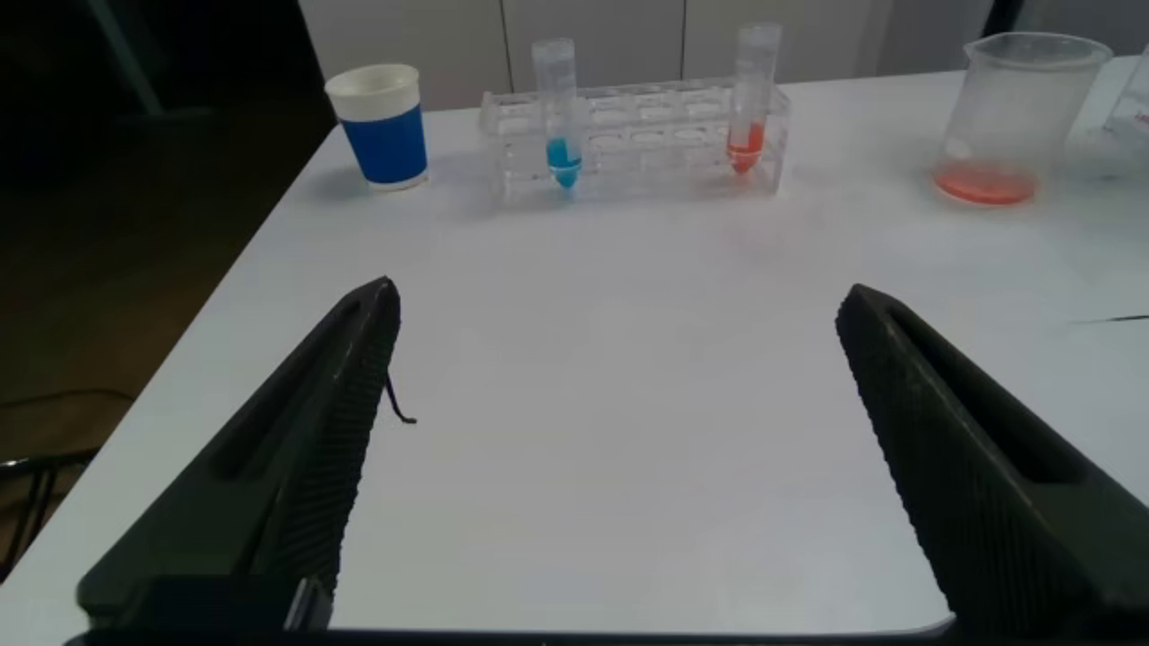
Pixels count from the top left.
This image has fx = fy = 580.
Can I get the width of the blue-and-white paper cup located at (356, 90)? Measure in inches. Approximately 2.5 inches.
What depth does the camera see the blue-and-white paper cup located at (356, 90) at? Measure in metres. It's 0.504 metres away.
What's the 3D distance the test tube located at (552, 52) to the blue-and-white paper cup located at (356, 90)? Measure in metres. About 0.185 metres apart.
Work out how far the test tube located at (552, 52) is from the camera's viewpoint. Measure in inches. 17.2 inches, roughly.
